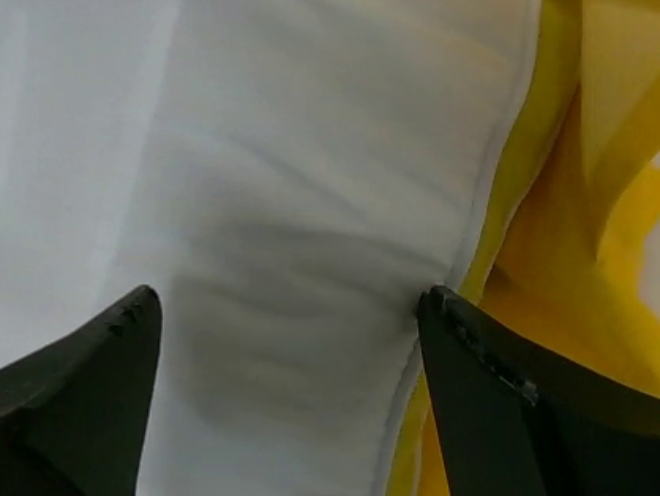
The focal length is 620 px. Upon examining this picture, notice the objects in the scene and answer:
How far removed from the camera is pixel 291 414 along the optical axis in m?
0.16

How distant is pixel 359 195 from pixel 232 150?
0.115ft

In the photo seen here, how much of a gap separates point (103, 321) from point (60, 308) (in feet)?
0.27

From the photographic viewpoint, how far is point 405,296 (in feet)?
0.49

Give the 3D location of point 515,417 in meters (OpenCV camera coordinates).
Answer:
(0.026, 0.023, 0.089)

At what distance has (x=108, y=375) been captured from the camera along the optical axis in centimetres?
10.5

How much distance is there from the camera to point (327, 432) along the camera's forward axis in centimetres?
16.2

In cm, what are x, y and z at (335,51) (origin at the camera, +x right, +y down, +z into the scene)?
(0.1, -4.6, 14.1)

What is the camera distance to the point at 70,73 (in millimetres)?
183

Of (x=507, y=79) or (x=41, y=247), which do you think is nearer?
(x=507, y=79)

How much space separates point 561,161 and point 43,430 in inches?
4.37

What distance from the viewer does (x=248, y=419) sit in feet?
0.55

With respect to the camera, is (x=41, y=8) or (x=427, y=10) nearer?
(x=427, y=10)

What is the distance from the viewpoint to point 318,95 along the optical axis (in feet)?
0.47

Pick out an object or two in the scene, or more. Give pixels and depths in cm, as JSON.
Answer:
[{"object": "pillowcase", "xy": [543, 278], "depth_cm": 14.4}]

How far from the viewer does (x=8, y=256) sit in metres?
0.20

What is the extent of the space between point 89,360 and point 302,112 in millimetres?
77
